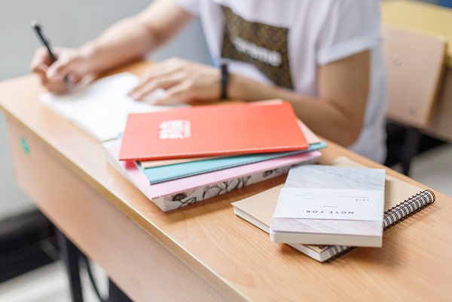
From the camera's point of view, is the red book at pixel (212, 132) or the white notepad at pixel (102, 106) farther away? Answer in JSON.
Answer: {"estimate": "white notepad"}
